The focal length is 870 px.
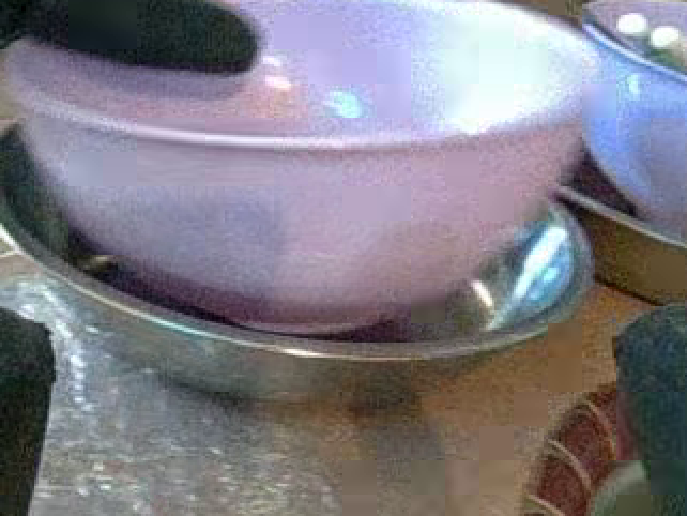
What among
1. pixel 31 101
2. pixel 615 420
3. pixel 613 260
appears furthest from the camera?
pixel 613 260

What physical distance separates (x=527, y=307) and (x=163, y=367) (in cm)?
9.1

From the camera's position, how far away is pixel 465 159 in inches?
6.62

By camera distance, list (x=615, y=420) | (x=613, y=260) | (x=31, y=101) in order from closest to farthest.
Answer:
(x=31, y=101) < (x=615, y=420) < (x=613, y=260)

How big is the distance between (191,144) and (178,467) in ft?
0.23

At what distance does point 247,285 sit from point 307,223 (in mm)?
22

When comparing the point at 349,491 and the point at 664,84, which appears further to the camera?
the point at 664,84

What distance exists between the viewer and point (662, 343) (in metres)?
0.09

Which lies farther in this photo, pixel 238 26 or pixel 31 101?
pixel 238 26

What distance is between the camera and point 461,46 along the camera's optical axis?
0.26 meters

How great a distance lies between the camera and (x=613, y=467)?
21.9cm

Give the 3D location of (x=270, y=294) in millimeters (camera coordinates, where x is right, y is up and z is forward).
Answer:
(-16, -8, 182)

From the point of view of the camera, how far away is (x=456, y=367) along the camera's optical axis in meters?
0.19

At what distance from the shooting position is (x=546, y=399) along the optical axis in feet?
0.74

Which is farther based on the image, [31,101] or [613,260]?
[613,260]

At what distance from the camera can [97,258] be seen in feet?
0.69

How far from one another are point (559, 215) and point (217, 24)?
0.11 meters

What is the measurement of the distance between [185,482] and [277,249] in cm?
5.3

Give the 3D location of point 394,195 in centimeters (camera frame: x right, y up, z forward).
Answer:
(1.0, 1.2, 16.7)

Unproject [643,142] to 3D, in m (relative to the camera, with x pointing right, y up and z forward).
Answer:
(0.094, 0.036, 0.279)

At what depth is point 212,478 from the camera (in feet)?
0.59

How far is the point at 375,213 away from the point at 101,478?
0.08 meters

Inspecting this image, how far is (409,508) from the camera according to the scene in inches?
7.20
